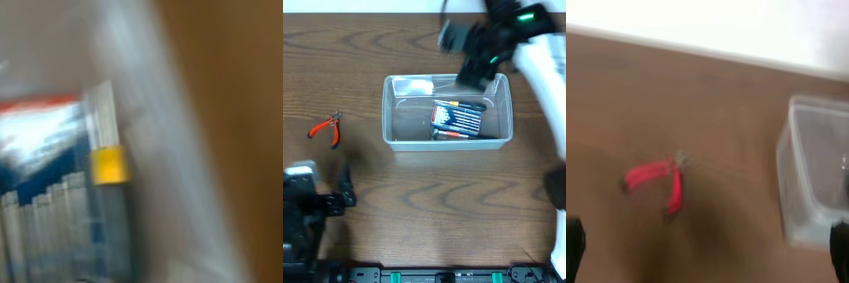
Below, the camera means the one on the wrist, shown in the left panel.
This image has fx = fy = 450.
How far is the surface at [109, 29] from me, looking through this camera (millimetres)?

331 mm.

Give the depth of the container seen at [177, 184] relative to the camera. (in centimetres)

33.2 cm.

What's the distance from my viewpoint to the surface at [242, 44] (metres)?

0.343 m.

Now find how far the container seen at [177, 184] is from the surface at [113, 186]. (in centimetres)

4.8 cm.

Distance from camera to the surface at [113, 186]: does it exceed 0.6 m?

No.

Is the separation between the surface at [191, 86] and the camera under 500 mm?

Yes.

